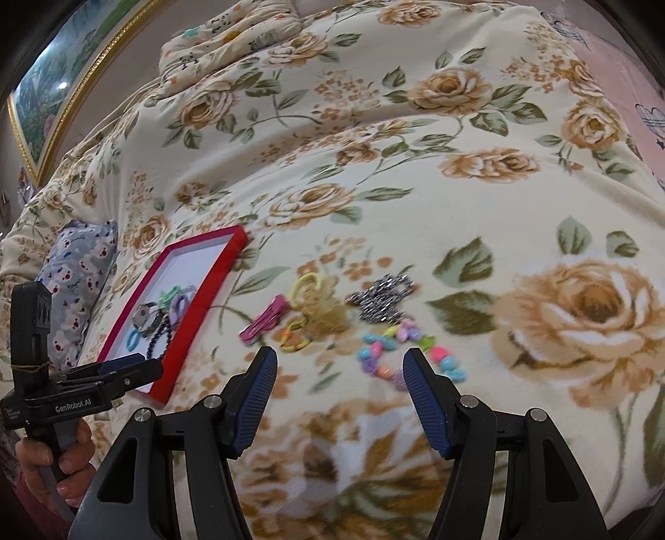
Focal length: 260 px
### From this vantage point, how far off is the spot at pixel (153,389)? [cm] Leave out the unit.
19.8

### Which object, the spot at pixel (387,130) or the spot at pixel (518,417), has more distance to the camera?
spot at pixel (387,130)

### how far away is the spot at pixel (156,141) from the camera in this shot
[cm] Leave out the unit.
48.6

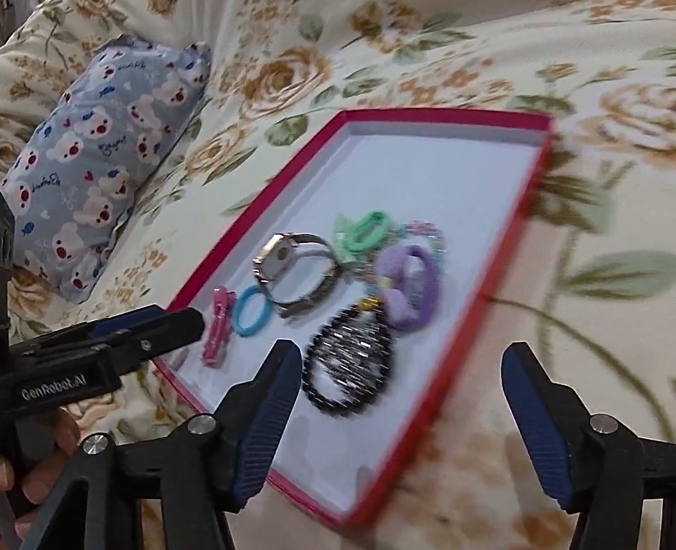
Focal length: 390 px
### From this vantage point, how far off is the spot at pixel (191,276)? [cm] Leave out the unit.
29.9

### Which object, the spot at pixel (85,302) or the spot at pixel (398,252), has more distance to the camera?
spot at pixel (85,302)

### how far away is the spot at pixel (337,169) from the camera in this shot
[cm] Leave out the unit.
35.2

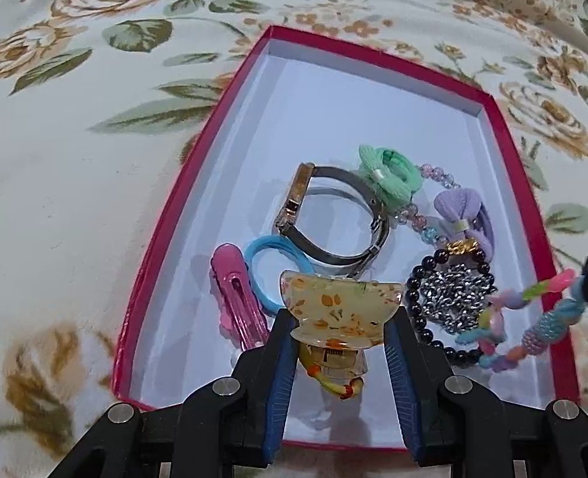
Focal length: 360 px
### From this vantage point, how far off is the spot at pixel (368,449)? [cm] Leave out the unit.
11.2

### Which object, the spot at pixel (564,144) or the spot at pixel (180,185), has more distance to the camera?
spot at pixel (564,144)

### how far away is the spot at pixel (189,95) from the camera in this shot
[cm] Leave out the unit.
23.6

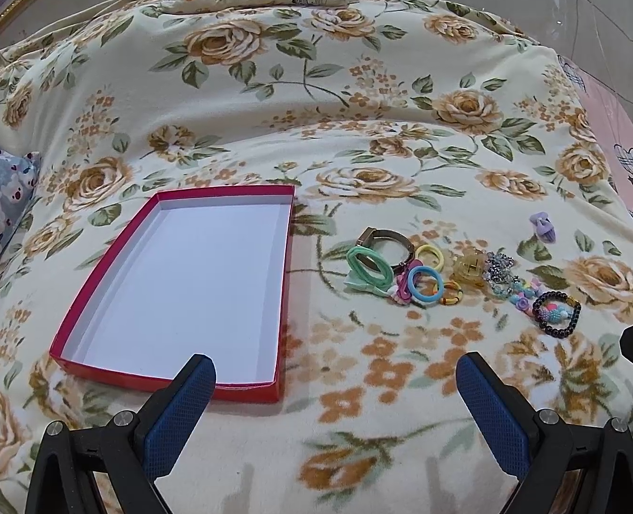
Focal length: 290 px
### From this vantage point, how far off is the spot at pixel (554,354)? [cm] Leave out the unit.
17.2

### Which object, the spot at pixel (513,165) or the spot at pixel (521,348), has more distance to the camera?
spot at pixel (513,165)

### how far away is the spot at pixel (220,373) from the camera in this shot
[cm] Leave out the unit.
20.1

